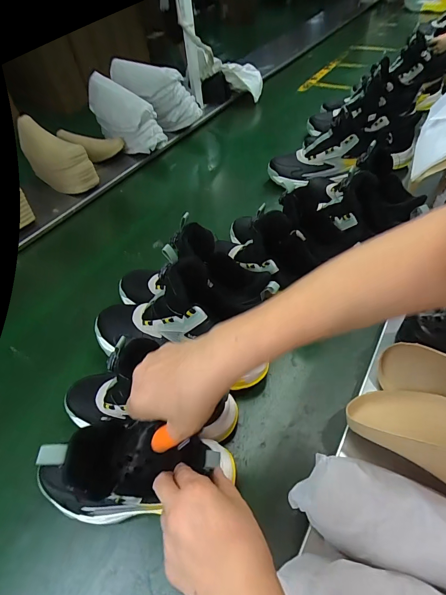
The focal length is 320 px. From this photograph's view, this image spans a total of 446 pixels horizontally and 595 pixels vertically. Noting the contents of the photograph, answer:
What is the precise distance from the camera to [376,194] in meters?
0.578

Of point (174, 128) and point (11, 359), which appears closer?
point (11, 359)

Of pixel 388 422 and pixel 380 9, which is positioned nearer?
pixel 388 422

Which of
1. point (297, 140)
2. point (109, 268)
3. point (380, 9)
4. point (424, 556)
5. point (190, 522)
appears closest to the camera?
point (190, 522)

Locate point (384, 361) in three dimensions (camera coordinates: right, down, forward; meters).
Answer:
(0.235, 0.093, 0.472)

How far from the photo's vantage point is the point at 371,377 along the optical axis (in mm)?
492

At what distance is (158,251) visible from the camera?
29.37 inches

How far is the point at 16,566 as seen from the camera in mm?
395

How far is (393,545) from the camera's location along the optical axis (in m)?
0.322

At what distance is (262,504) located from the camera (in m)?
0.415

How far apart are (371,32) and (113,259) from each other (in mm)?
1962

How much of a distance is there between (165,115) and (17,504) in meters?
1.048

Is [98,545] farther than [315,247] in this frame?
No

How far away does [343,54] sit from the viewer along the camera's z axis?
61.48 inches

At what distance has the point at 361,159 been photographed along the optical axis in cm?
62.1

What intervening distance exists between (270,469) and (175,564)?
0.230 m

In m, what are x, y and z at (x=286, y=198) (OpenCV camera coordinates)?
(0.112, -0.174, 0.573)

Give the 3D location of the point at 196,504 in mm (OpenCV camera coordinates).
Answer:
(-21, 160, 251)

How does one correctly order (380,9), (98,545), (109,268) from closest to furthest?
(98,545) < (109,268) < (380,9)

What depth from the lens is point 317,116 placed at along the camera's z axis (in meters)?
0.988

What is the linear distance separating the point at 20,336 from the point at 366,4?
259.5cm

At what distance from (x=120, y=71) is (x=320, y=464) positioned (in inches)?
47.68

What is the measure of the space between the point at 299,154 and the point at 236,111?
38.8 cm
